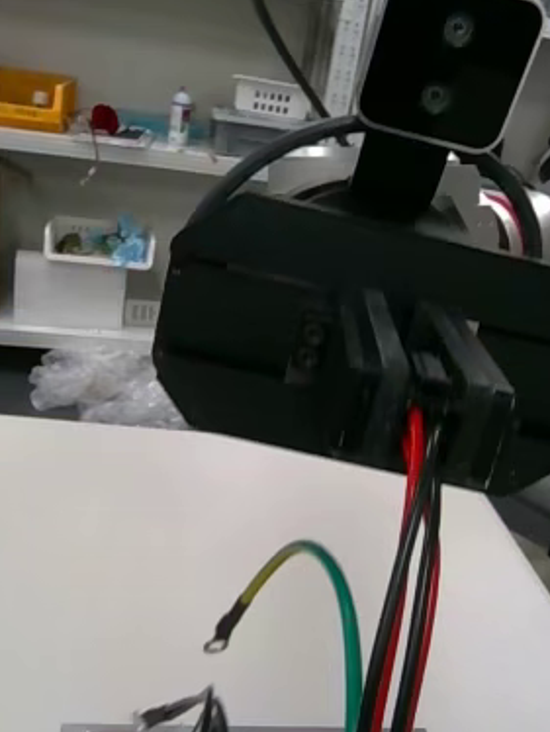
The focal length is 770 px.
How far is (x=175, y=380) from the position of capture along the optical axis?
0.198m

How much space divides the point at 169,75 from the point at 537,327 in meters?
2.906

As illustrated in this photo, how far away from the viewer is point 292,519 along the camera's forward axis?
85.9cm

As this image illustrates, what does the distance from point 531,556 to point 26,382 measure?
181.8cm

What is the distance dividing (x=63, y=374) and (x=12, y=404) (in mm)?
201

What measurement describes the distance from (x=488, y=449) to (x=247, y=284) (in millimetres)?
81

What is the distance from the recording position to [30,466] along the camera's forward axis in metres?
0.875

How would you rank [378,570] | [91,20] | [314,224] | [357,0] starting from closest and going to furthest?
[314,224]
[378,570]
[357,0]
[91,20]

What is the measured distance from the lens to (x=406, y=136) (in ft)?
0.689

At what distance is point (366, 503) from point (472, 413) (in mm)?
798

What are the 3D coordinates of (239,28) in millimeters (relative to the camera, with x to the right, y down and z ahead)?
(-129, -1243, 2814)

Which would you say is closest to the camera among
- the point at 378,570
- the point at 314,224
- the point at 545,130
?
the point at 314,224

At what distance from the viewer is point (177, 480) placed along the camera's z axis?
2.960 ft

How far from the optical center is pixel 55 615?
0.663 metres

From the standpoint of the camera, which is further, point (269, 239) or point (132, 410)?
point (132, 410)

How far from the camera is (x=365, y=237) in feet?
0.623

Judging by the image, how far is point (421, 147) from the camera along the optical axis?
227 millimetres

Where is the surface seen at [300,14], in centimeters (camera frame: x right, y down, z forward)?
(9.3, -127.5, 276.9)

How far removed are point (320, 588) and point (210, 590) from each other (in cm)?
11.0

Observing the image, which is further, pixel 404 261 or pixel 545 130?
pixel 545 130

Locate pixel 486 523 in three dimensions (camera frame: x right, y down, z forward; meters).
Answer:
(0.253, 0.189, 0.916)

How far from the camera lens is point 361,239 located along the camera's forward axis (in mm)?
190

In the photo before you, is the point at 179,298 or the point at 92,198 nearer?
the point at 179,298
